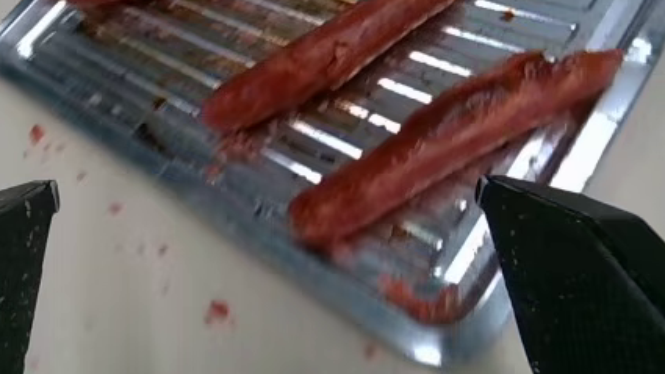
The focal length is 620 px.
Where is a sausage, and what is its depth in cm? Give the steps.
Pixel: (319, 61)
Edges: (318, 27), (350, 79)
Size in pixels = sqrt((350 - 318)^2 + (79 - 27)^2) = 61 px
Actual size ≈ 2.0 cm
Depth = focal length * actual size / size in pixels = 620 * 2.0 / 61 = 20.3 cm
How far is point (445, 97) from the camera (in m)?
0.17
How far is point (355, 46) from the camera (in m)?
0.20
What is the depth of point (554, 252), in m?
0.08
